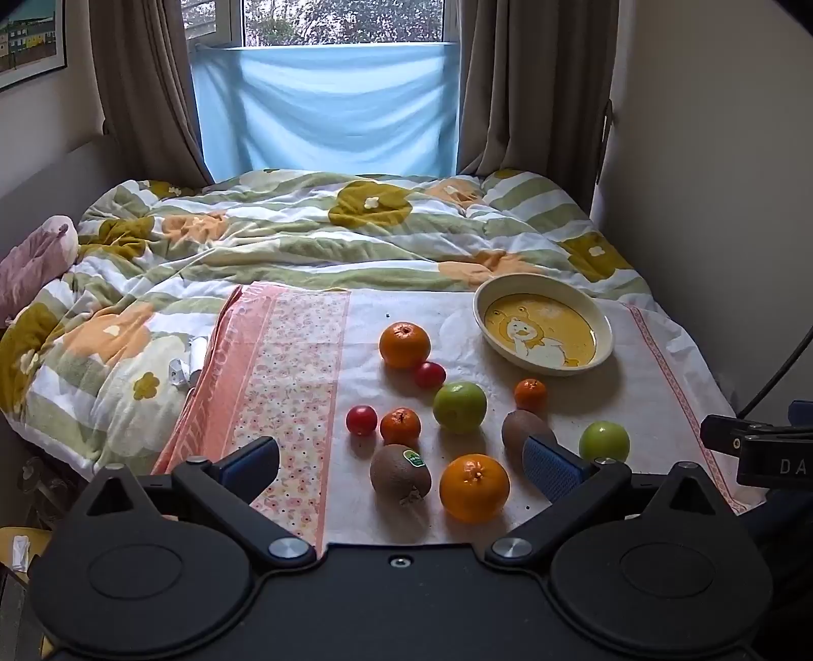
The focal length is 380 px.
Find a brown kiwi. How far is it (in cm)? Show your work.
Location: (399, 474)
Edge pixels: (371, 463), (431, 484)
Size in the image = √((431 − 371)² + (484 − 463)²) = 64 px
True size ≈ 5.5 cm
Distance = focal length × true size / size in the image = 380 × 5.5 / 64 = 32.7 cm
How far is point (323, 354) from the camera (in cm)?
45.1
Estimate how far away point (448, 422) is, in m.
0.357
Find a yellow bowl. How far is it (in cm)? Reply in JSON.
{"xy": [492, 290], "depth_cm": 51.4}
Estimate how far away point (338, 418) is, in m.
0.385
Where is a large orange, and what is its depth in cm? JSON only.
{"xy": [475, 485], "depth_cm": 28.7}
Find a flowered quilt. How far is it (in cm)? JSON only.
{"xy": [86, 386], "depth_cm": 58.8}
